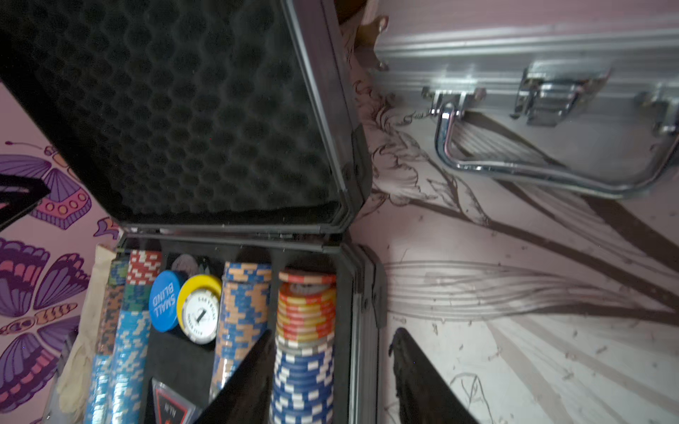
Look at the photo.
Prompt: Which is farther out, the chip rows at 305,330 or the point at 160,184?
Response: point at 160,184

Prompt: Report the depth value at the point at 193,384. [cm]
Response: 19.1

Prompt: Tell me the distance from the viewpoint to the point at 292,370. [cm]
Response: 13.0

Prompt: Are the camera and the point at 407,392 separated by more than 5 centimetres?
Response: Yes

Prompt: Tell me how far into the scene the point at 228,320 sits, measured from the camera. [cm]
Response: 15.6

